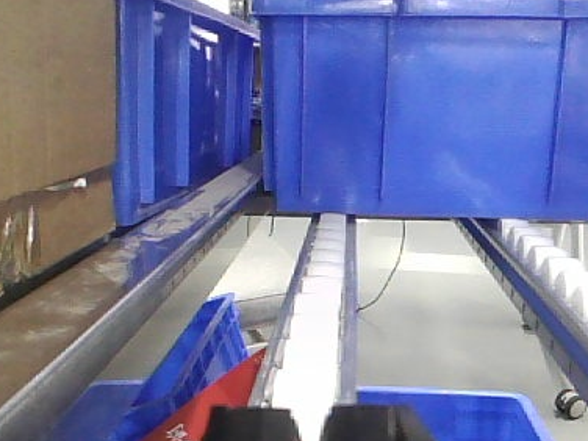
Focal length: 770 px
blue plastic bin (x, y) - x=482, y=94
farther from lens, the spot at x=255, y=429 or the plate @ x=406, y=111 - not visible
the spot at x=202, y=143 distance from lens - 77.3 cm
